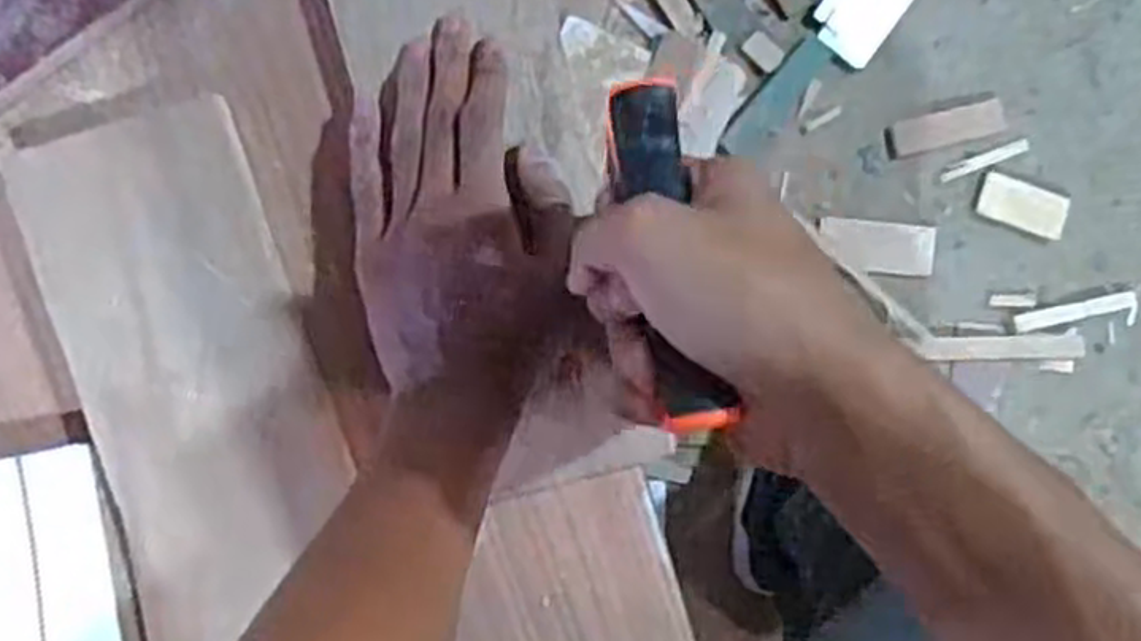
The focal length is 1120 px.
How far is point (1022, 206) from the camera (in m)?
1.271
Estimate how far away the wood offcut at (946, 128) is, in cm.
127.4
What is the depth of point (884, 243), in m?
1.282
